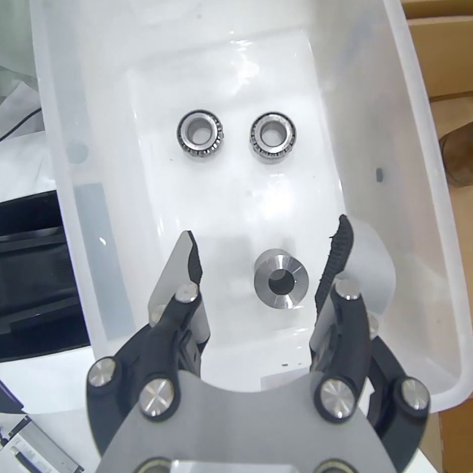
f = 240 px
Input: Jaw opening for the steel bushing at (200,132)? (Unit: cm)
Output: 4 cm
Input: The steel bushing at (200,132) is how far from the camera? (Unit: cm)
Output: 20 cm
